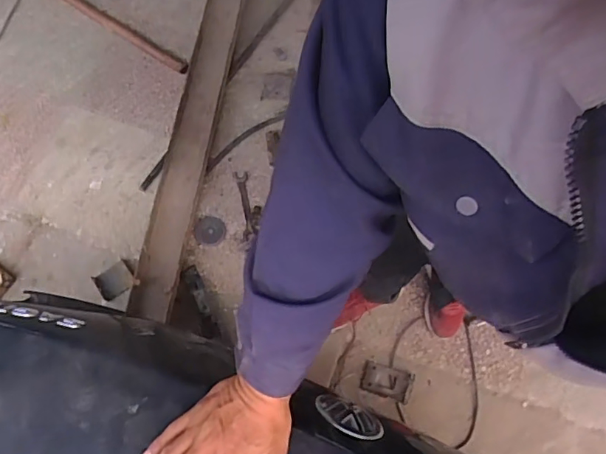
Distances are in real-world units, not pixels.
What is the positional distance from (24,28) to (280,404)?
5.506 feet

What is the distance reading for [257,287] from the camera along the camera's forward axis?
19.75 inches

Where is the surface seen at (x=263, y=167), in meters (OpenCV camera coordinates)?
(-0.124, -0.184, 1.594)

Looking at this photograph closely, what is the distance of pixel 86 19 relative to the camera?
1.692m

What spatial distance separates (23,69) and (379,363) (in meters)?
1.456

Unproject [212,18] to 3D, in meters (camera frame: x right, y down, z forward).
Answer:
(-0.290, -0.674, 1.655)

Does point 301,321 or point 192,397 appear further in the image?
point 192,397

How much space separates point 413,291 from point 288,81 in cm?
77.7

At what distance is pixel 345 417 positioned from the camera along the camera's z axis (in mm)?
669

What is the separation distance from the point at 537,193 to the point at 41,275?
152.7 centimetres

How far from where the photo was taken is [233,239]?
1534mm

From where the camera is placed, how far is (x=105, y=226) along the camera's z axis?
4.964 feet

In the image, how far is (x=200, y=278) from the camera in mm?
1495

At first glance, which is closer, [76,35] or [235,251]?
[235,251]

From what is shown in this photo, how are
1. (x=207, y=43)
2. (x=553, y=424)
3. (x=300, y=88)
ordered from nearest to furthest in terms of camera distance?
(x=300, y=88)
(x=553, y=424)
(x=207, y=43)

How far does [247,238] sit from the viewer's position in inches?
60.34

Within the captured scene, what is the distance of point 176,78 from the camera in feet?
5.494

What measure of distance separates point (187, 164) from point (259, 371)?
1119 mm

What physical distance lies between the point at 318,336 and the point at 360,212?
17.2 cm

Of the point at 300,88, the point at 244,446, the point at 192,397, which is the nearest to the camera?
the point at 300,88

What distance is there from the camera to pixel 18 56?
1687 millimetres

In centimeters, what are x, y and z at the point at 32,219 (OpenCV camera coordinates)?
(-80.1, -2.3, 152.3)
